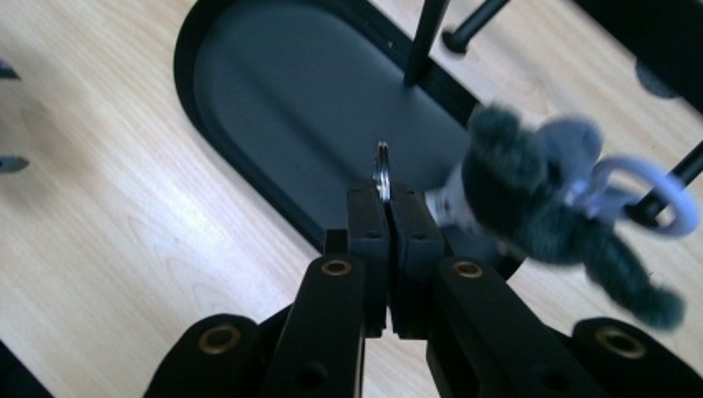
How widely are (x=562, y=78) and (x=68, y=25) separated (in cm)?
40.2

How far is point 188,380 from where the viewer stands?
1.93 inches

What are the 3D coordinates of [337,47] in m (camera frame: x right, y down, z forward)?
(-0.011, -0.119, 0.283)

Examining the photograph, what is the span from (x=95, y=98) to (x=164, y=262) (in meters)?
0.146

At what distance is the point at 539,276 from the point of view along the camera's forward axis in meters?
0.272

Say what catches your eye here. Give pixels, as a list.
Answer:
- thin metal key ring [382, 171]
- small fuzzy keychain toy [538, 206]

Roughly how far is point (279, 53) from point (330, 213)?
132mm

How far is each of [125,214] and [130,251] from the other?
2.9cm

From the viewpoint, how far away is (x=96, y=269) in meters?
0.283

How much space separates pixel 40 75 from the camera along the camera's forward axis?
0.293 m

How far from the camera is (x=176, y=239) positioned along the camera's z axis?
28.2 centimetres

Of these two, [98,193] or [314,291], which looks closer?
[314,291]

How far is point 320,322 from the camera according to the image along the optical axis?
58 mm

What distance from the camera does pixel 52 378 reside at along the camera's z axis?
279mm

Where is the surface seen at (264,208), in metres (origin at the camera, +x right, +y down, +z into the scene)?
(-0.067, 0.007, 0.281)

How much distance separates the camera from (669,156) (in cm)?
27.5

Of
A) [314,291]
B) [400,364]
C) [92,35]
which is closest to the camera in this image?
[314,291]
